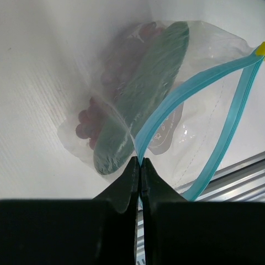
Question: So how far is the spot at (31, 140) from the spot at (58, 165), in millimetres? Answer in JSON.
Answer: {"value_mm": 55}

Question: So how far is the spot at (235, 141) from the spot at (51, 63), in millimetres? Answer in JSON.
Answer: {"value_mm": 332}

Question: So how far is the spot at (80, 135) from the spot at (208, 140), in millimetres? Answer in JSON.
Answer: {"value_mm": 227}

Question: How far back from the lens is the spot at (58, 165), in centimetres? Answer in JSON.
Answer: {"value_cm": 33.8}

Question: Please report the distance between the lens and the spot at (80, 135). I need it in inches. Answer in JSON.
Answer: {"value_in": 12.8}

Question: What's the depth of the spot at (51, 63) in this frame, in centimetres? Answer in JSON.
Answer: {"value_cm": 28.4}

